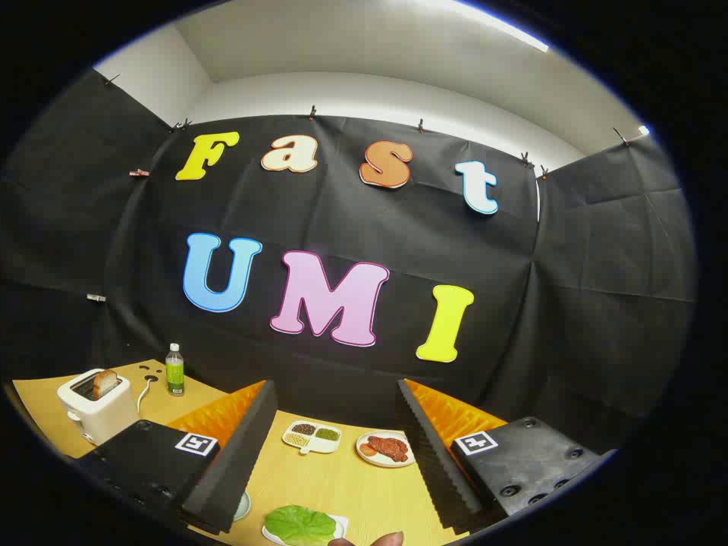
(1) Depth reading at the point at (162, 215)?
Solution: 0.797m.
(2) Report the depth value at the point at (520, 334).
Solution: 0.798m.
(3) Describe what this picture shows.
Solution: A fisheye view shows a black two-jawed gripper with orange inner parts over a wooden table holding a toaster with bread, a bottle and dishes of food, in front of a black curtain with colourful letters reading "Fast UMI".
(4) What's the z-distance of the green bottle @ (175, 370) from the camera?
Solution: 0.553m.
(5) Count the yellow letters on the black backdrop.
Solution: Two yellow letters.
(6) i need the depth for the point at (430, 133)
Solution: 0.903m.
